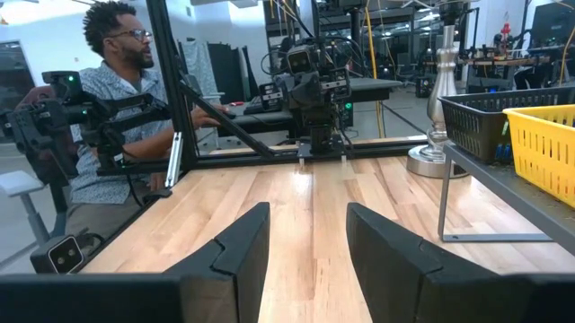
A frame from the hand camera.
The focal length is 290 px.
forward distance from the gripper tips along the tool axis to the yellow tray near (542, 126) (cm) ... 10.5
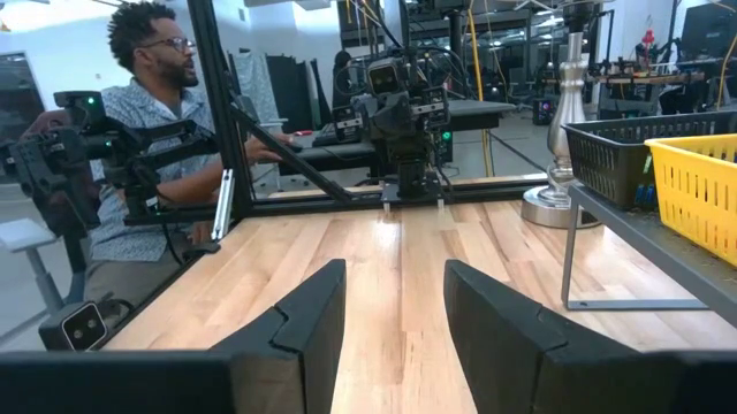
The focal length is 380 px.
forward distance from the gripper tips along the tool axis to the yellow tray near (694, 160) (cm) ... 10.5
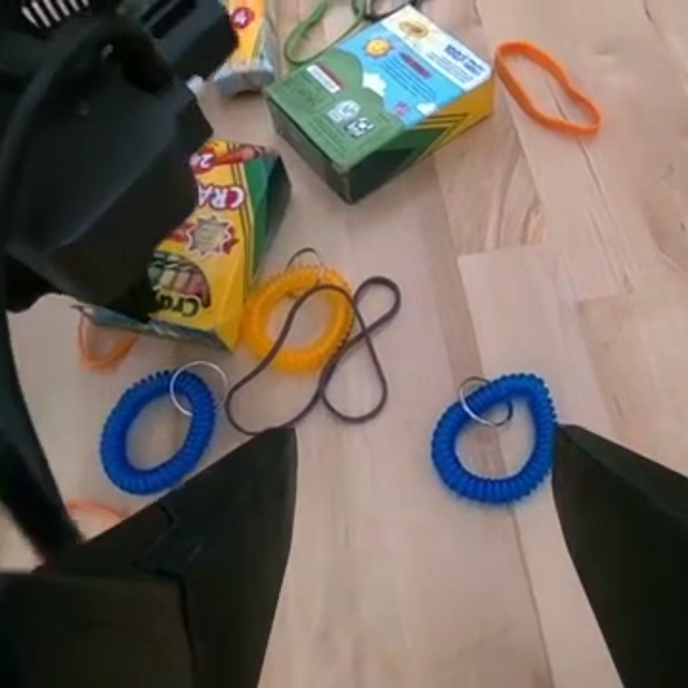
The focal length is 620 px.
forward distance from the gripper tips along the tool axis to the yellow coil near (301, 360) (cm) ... 16.0
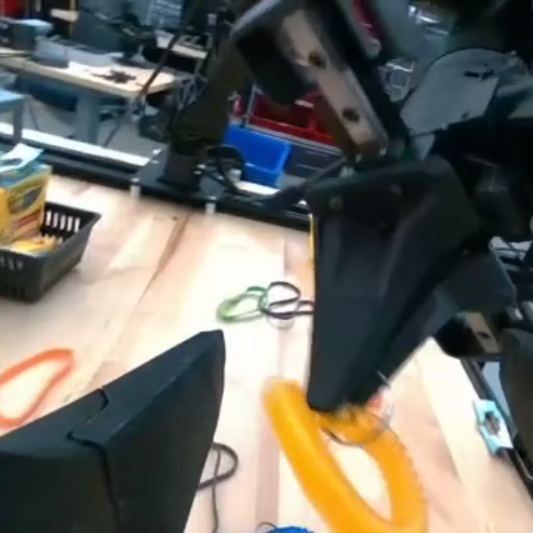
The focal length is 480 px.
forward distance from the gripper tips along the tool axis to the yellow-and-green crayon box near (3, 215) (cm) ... 27.3
